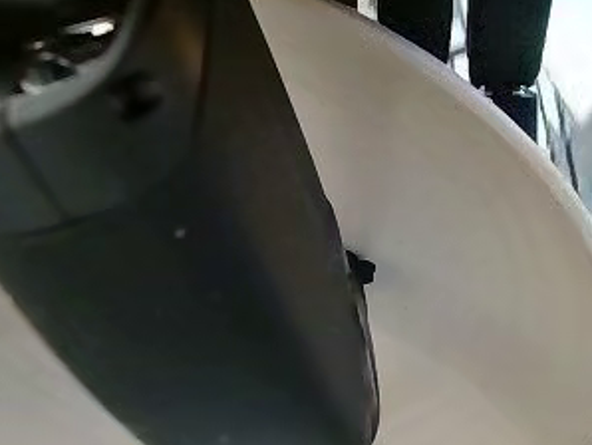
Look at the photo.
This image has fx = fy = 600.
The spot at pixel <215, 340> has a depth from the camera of 67 mm.
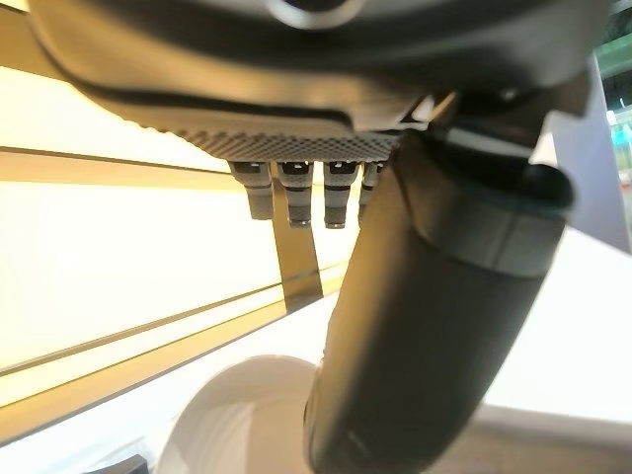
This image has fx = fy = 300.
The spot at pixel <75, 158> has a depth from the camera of 402 mm.
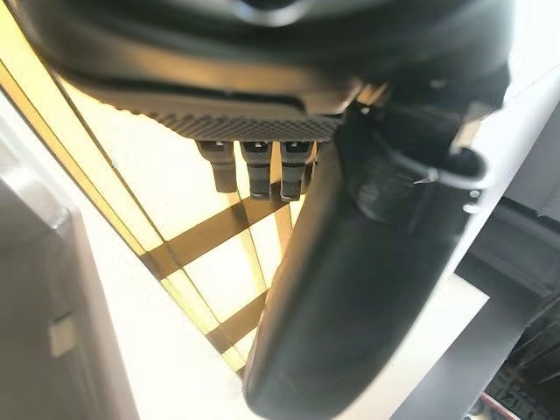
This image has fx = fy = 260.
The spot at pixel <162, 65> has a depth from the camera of 50 mm.
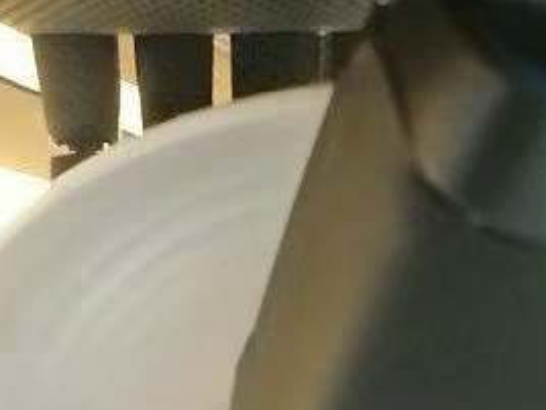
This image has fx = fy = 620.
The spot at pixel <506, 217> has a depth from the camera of 55 mm.
